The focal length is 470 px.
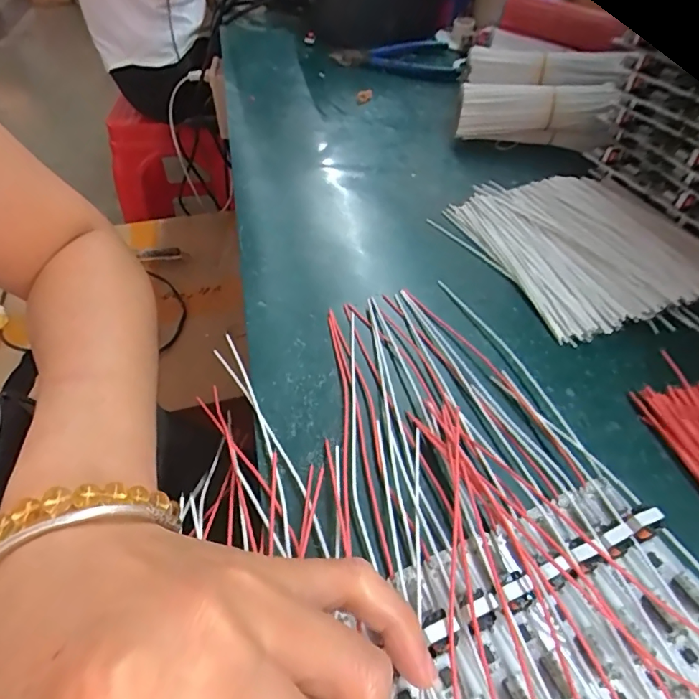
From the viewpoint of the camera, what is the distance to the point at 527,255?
0.984ft

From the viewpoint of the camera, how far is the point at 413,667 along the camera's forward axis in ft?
0.441

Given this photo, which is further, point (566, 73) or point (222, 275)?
point (222, 275)

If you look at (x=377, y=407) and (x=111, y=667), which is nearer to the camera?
(x=111, y=667)

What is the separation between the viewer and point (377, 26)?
0.596 meters

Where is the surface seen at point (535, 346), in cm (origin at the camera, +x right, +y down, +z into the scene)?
(9.9, -0.1, 25.0)

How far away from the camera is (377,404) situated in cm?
22.2

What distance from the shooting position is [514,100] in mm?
356

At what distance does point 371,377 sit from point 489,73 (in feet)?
0.954

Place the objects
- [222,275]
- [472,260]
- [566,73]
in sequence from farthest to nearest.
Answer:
[222,275], [566,73], [472,260]

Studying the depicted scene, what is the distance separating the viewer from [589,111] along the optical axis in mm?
351

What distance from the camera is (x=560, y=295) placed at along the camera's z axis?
10.68 inches

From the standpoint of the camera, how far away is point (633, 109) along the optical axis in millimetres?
305

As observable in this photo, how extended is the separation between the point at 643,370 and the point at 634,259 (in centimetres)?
8.3

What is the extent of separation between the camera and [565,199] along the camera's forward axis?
33.0cm

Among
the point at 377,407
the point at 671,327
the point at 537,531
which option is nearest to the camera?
the point at 537,531

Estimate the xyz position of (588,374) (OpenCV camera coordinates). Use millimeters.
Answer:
(121, 13, 239)

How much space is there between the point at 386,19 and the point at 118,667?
2.145 ft

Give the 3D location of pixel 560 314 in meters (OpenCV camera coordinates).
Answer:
(0.118, -0.019, 0.263)

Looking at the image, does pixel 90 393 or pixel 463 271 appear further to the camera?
pixel 463 271

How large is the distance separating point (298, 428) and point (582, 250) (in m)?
0.209

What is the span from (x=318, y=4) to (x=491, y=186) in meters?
0.552

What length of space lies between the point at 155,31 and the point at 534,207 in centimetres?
120.8
